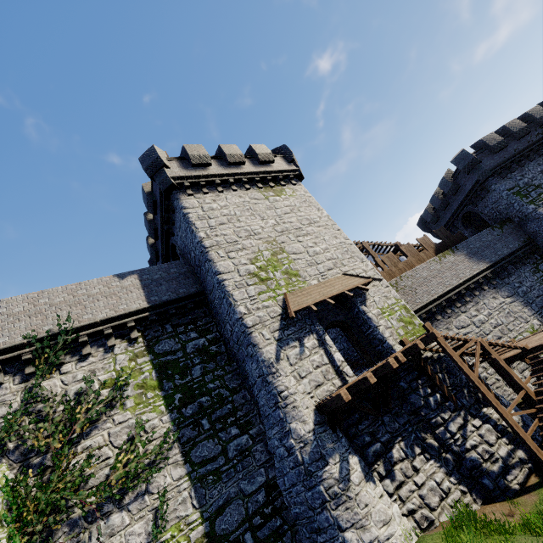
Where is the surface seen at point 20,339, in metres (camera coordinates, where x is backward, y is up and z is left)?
(-11.52, -2.90, 10.64)

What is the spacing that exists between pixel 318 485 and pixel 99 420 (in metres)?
8.82

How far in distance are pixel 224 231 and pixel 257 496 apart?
12377 mm

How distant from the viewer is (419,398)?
12367 millimetres

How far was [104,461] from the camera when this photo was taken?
405 inches

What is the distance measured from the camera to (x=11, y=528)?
8.38 metres

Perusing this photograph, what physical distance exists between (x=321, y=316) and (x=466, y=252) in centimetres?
1477

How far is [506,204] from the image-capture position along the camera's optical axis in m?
23.2

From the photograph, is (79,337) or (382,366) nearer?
(382,366)

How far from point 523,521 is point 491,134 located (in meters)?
27.9

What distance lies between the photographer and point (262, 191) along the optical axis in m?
18.8

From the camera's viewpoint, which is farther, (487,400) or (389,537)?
(487,400)

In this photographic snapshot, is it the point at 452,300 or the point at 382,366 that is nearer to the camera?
the point at 382,366

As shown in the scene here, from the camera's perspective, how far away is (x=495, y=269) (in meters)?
20.7

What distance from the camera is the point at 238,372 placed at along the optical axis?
542 inches

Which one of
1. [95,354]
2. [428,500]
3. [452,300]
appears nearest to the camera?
[428,500]

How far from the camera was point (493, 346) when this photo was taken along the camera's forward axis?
45.1 ft

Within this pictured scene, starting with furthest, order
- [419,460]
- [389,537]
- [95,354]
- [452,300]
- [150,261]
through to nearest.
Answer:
[150,261] > [452,300] > [95,354] > [419,460] > [389,537]

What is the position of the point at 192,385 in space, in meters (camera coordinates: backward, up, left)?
(-12.77, -5.37, 3.73)

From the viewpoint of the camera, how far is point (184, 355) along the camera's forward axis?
13500mm

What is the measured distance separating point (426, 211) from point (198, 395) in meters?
30.6

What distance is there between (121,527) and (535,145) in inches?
1456

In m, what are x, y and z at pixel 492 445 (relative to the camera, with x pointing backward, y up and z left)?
(-11.18, -7.14, -9.10)
